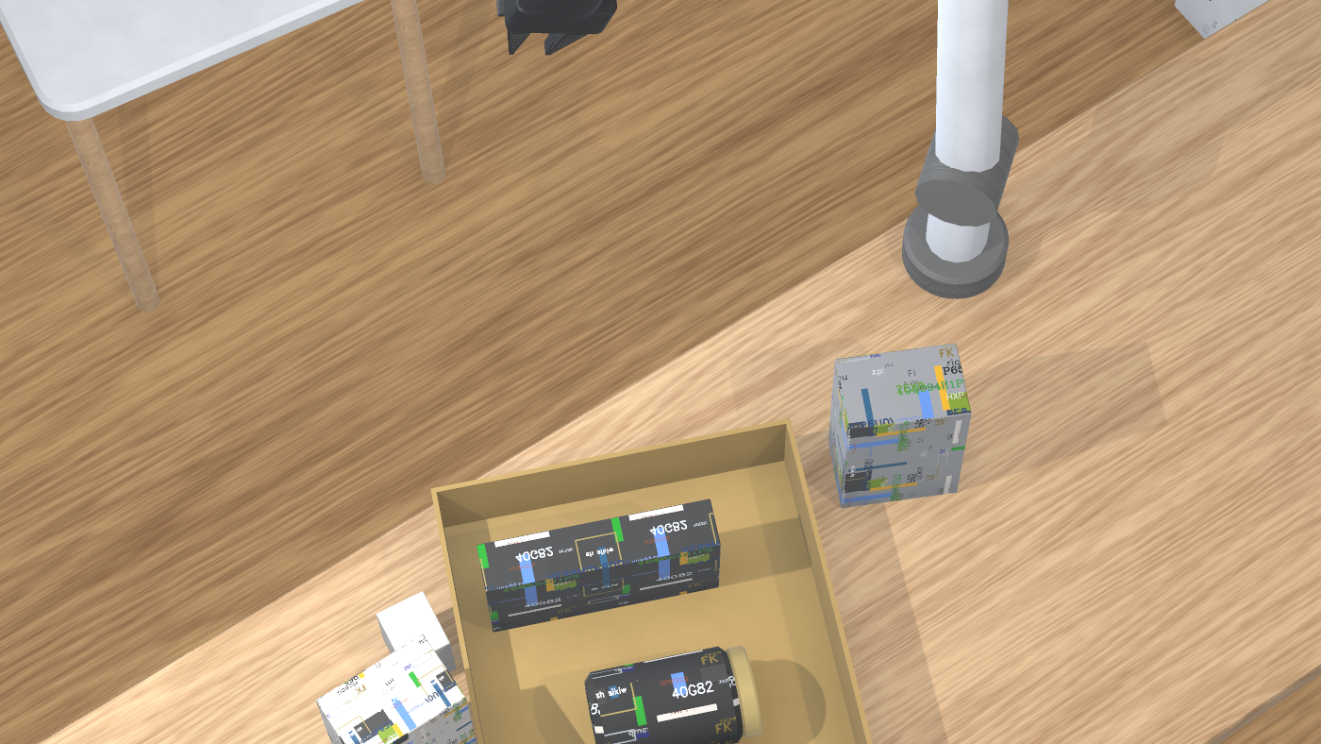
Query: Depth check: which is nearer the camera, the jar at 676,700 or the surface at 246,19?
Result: jar at 676,700
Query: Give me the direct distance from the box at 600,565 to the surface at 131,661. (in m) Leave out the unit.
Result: 1.1
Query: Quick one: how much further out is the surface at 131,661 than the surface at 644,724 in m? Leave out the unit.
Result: 1.0
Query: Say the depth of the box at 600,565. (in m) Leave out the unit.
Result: 2.2
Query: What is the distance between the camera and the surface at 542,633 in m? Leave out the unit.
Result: 2.3
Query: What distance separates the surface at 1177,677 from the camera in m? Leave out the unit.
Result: 2.3
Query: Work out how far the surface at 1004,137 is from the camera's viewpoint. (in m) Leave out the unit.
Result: 2.3
